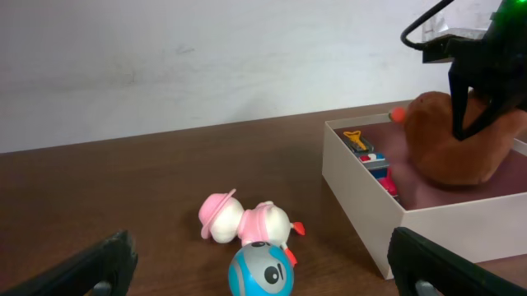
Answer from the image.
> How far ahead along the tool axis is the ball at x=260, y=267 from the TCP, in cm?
8.3 cm
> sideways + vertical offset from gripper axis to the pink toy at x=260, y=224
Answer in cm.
0.4 cm left and 12.6 cm down
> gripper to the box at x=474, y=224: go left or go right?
right
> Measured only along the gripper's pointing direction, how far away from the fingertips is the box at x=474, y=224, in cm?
11.8 cm
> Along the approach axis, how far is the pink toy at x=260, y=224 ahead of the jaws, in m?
0.149 m
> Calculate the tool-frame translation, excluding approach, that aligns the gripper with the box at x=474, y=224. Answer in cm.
19.4 cm right and 9.8 cm down
